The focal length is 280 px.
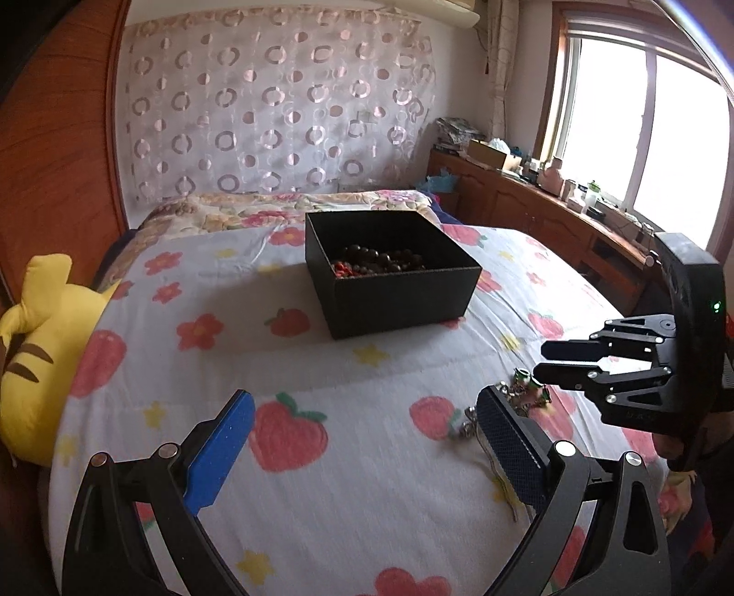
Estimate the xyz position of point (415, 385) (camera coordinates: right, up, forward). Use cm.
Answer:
(3.5, -5.2, 19.3)

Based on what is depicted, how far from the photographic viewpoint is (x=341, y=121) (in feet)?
5.50

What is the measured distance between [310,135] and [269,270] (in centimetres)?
186.5

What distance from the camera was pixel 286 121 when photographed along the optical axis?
155.8cm

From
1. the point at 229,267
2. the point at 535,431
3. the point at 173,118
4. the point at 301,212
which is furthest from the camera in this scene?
the point at 173,118

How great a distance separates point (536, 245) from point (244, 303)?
0.51 metres

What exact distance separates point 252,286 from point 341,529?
0.22 m

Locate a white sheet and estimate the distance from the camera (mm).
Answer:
(321, 482), 133 mm

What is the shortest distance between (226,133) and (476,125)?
193.4 centimetres

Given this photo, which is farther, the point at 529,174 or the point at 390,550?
the point at 529,174

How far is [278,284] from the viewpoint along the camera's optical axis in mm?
266

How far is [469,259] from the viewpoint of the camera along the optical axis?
9.20 inches

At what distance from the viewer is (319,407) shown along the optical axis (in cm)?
17.1

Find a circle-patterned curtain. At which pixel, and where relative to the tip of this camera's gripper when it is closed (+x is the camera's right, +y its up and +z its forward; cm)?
[275,106], offset (-60.9, 142.1, 132.4)

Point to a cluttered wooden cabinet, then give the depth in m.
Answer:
(542, 206), 1.235 m

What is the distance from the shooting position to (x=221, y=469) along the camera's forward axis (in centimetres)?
7.3

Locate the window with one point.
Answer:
[642, 129]

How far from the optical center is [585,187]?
120.1cm

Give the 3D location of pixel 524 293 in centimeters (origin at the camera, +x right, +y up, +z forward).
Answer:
(19.6, 2.3, 31.2)

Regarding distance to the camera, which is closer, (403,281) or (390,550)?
(390,550)

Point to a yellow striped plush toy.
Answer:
(41, 349)

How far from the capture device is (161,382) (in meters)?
0.16
